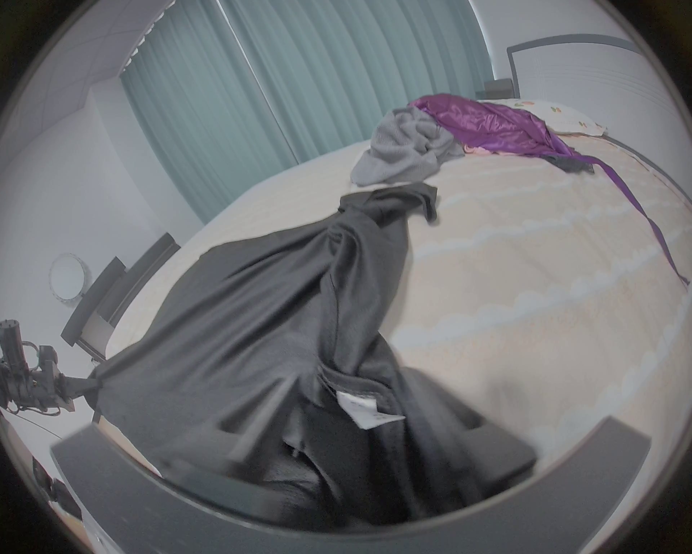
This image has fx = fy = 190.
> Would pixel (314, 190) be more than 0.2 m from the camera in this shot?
Yes.
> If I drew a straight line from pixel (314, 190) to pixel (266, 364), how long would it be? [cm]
Roughly 41.6 cm.
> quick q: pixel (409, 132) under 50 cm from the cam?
Yes.
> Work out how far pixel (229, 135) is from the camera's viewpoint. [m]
Roughly 1.264 m.
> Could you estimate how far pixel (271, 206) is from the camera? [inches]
Roughly 19.1 in.
